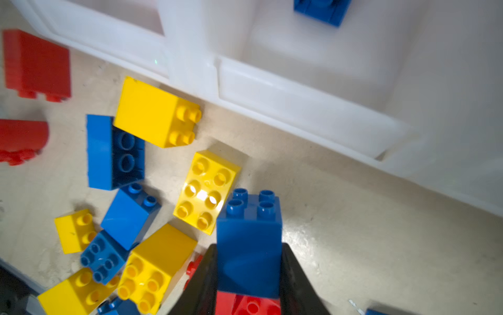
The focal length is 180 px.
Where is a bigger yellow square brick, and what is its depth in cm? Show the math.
Location: (161, 254)
Edges: (130, 253), (171, 278)
Span in the image = √((171 − 130)² + (278 − 253)²) = 48 px
Physical span ≈ 3.1 cm
Distance = focal length × physical span / span in the image = 180 × 3.1 / 48 = 11.6 cm
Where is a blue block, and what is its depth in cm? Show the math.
Location: (249, 220)
Edges: (217, 242), (281, 243)
Span in the image = √((281 − 217)² + (243 − 242)²) = 64 px
Physical span ≈ 3.1 cm
Distance = focal length × physical span / span in the image = 180 × 3.1 / 64 = 8.7 cm
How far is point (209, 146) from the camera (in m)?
0.141
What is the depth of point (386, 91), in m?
0.113
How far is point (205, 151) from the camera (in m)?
0.134
